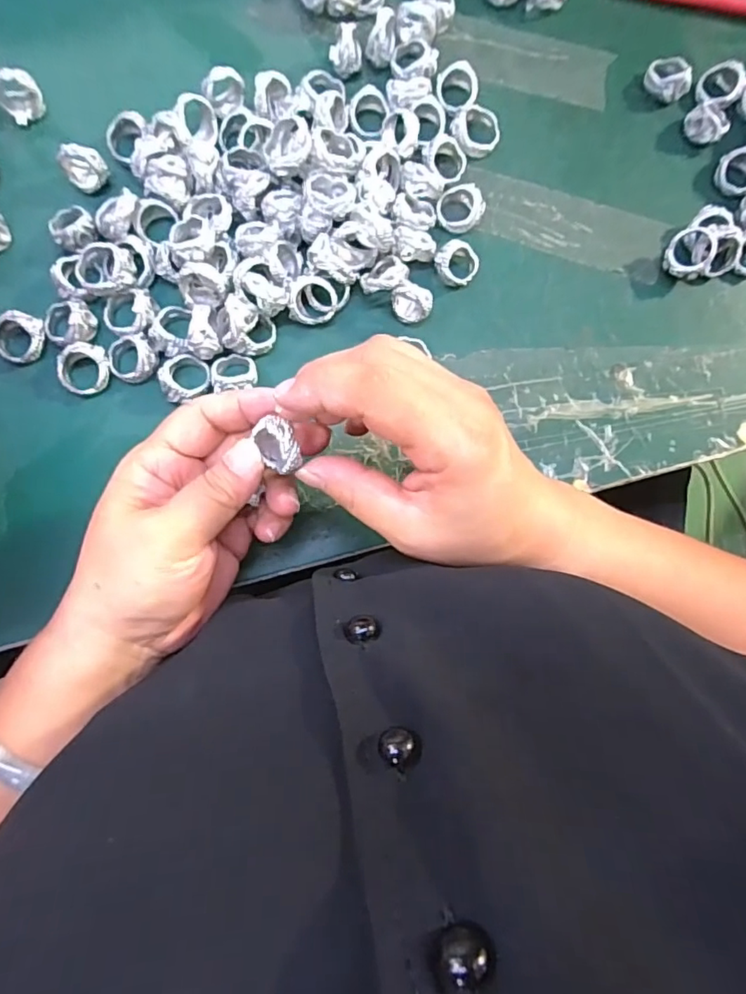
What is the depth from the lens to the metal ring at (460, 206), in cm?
32.3
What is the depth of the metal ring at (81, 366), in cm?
29.5
